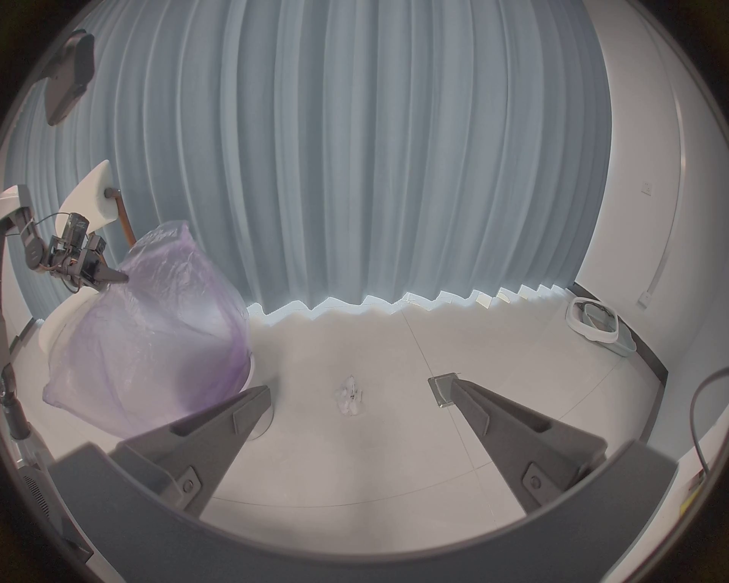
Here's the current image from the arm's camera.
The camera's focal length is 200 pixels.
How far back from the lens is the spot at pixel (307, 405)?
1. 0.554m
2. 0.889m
1
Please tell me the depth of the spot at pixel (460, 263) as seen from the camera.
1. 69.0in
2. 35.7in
2
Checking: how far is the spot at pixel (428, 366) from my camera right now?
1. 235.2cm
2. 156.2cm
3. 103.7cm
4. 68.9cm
4
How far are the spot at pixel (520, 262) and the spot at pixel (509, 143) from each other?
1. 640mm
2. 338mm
1
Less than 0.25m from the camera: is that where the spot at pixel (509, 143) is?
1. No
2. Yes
1
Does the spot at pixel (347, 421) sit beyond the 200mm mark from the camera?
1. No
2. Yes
2
